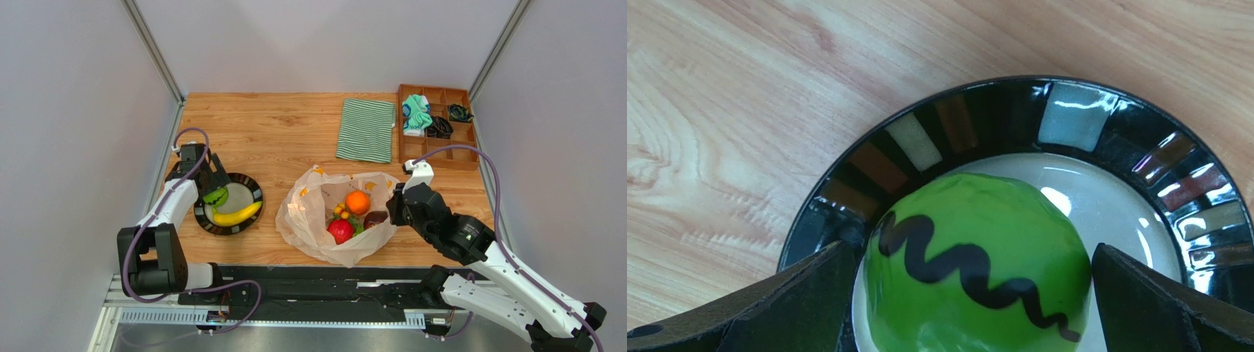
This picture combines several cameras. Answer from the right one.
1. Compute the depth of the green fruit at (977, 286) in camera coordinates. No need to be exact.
Roughly 11 cm.
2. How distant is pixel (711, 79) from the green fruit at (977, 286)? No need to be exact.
About 15 cm.
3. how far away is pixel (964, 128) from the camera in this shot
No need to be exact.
About 18 cm from the camera.
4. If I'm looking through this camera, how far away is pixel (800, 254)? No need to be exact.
18 cm.
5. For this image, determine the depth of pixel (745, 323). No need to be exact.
8 cm from the camera.
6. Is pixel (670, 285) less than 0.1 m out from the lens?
no
